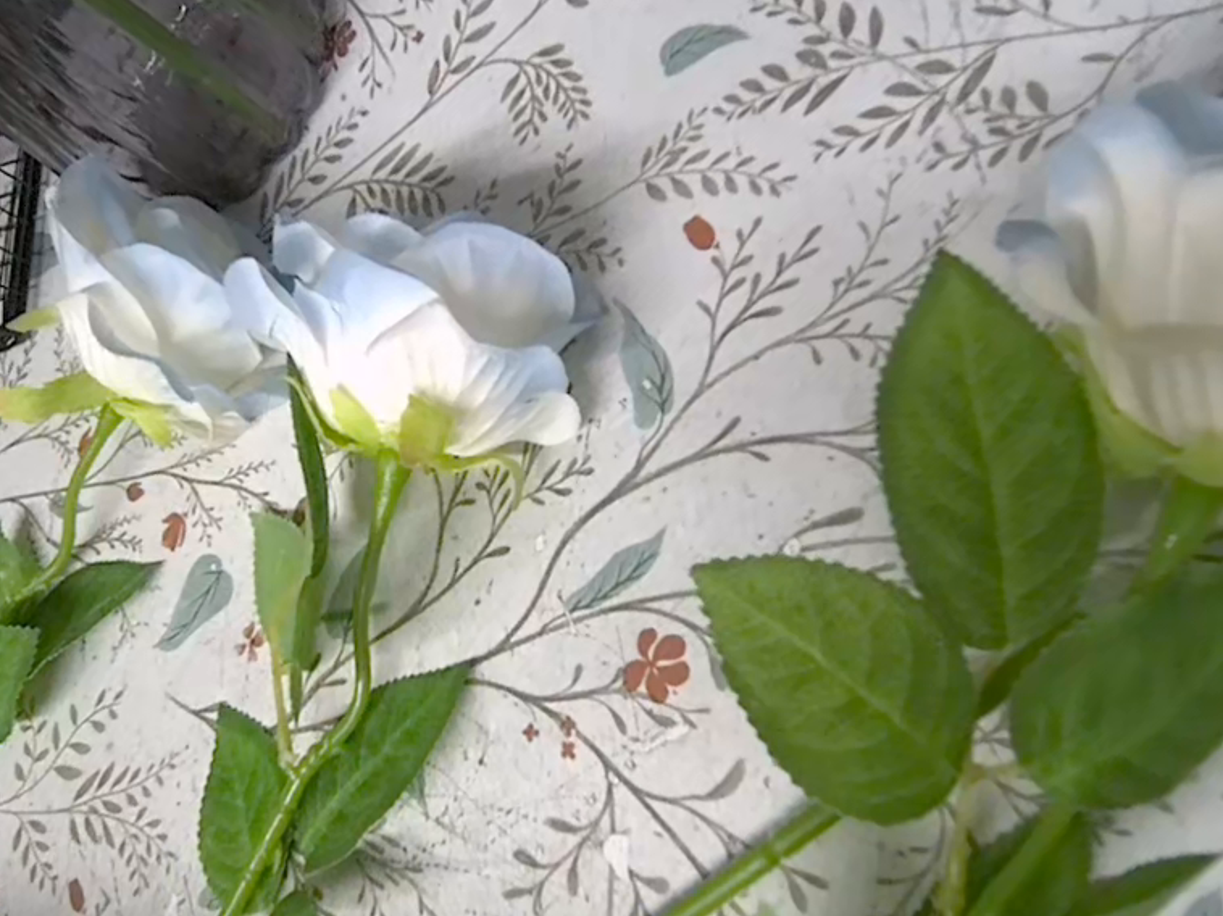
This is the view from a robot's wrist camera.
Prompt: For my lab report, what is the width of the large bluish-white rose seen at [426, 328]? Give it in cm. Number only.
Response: 4.9

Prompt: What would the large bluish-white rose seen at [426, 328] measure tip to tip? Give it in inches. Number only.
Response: 2.9

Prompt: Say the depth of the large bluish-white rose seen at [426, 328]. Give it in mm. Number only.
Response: 231

